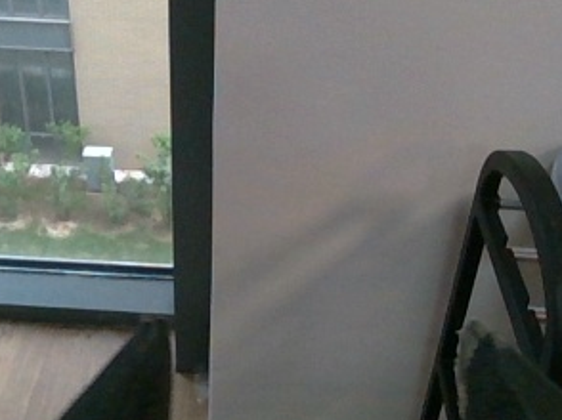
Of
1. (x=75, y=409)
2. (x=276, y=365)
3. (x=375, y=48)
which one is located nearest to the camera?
(x=75, y=409)

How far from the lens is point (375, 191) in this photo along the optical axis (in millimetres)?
570

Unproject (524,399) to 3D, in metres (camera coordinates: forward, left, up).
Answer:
(0.083, -0.026, -0.020)

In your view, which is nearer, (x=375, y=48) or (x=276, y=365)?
(x=375, y=48)

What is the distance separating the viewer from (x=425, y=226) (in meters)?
0.58

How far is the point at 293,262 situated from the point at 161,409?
52.4 cm

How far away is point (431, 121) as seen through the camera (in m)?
0.54

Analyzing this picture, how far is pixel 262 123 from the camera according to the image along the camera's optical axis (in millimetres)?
540

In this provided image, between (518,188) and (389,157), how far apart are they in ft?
0.40

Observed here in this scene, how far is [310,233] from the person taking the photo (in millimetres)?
595

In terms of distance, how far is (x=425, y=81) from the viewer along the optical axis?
1.702 ft

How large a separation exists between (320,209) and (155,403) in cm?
49.7

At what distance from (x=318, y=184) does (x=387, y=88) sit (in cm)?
9.0

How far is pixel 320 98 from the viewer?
52.8cm

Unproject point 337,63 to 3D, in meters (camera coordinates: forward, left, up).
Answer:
(0.514, -0.038, 0.099)

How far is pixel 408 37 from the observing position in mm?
502

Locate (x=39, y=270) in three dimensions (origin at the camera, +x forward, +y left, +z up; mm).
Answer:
(1140, 366, -91)

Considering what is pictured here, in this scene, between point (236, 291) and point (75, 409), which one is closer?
point (75, 409)

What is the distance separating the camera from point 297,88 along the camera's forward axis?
1.721 feet

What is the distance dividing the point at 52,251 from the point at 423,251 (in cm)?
64.8

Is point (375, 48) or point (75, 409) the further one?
point (375, 48)

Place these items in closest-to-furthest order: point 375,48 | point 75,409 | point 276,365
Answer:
point 75,409, point 375,48, point 276,365

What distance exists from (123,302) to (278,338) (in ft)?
1.64
